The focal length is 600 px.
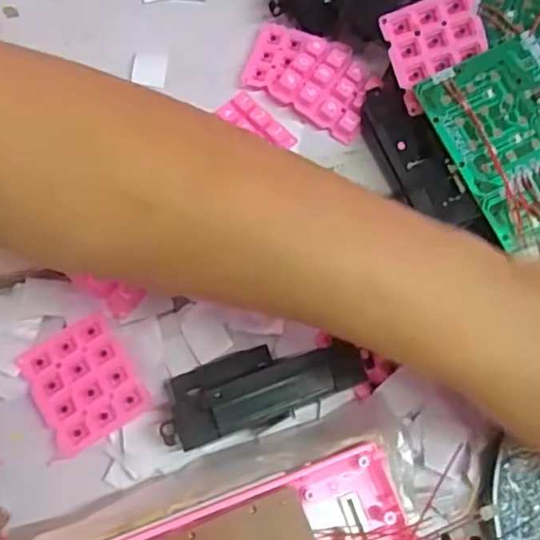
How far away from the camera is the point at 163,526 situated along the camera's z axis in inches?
10.24

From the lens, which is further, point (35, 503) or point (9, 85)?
point (35, 503)

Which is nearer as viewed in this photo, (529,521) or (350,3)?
(529,521)

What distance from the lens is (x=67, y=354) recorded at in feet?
1.021

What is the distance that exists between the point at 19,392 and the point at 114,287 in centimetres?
7.2

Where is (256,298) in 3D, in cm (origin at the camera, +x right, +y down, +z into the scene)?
(-0.5, 1.1, 22.2)

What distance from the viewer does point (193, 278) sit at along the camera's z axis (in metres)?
0.219

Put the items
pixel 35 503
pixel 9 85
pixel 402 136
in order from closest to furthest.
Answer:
pixel 9 85
pixel 35 503
pixel 402 136

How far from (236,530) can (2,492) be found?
122 mm

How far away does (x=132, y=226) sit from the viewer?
0.678 ft

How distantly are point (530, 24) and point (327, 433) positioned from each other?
0.821 ft

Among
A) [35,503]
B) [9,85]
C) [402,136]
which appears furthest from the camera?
[402,136]

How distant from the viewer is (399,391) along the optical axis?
1.049ft

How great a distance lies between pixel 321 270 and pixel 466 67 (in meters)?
0.186

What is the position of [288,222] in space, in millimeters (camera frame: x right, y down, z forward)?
(6, -16, 206)

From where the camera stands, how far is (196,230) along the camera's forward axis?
207mm

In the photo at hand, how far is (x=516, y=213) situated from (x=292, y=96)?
14.4 centimetres

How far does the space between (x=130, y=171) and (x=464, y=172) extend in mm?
194

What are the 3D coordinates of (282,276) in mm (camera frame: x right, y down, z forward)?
(4, 2, 216)

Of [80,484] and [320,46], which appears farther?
[320,46]

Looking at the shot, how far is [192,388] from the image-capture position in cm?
30.1

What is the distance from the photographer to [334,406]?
31.5 cm

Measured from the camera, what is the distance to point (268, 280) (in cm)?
21.7
